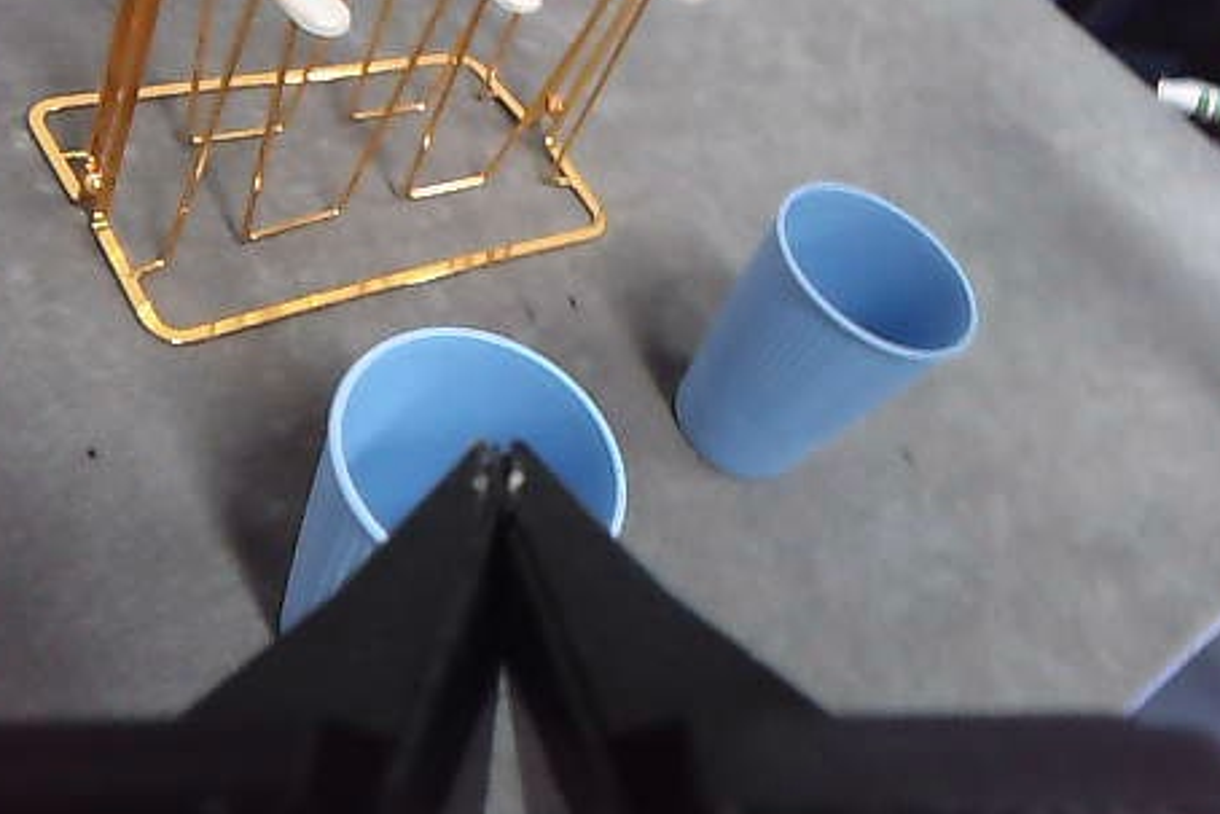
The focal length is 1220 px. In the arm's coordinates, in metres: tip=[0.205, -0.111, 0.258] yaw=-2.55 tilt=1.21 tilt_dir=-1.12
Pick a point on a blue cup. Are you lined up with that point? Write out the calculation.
Blue cup: at (439, 390)
Where the gripper would land, going straight down: below the image
Offset right in the image ≈ 0.041 m
Offset up in the image ≈ 0.157 m
Image right, in the arm's axes = (cos(yaw), sin(yaw)) = (cos(-2.55), sin(-2.55)) = (-0.830, -0.558)
Image up, in the arm's axes = (-sin(yaw), cos(yaw)) = (0.558, -0.830)
Move = offset right × image right + offset up × image up = 0.041 × (-0.830, -0.558) + 0.157 × (0.558, -0.830) = (0.054, -0.153) m
New position = tip + move = (0.205, -0.111) + (0.054, -0.153) = (0.259, -0.264) m
Distance to move = √(0.054² + (-0.153)²) = 0.162 m
Lined up (within 0.02 m)? 0.162 ≥ 0.02, so no
